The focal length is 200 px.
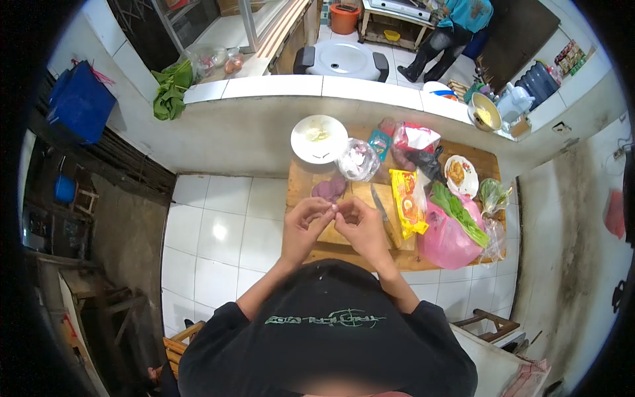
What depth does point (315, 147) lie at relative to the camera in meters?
0.762

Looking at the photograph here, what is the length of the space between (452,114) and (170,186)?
6.424 ft

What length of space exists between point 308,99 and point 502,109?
110.1cm

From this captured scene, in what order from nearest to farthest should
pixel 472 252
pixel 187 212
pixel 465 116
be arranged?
pixel 472 252, pixel 465 116, pixel 187 212

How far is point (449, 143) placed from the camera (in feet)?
2.683

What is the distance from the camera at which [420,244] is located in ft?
2.270

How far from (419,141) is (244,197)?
1.266 meters

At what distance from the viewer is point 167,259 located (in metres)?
1.238

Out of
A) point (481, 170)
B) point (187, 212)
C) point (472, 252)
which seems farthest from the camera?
point (187, 212)

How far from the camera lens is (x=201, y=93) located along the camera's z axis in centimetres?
62.6

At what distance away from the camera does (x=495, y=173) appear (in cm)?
82.4

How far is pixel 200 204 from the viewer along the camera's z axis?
1377 mm

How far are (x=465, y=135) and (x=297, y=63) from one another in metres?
0.853

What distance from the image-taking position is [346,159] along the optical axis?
26.98 inches

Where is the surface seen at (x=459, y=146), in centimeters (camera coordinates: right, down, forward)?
(64.1, -25.4, 83.4)

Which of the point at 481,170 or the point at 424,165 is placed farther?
the point at 481,170

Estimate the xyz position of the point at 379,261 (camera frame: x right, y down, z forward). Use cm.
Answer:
(8.9, 11.2, 34.0)

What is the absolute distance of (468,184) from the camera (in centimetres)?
75.9

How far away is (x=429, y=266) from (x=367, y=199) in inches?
14.43

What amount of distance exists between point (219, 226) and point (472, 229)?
1.568 meters

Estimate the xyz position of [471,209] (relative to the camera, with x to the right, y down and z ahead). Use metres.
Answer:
(0.593, 0.051, 0.697)

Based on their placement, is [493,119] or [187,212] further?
[187,212]

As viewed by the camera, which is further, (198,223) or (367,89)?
(198,223)
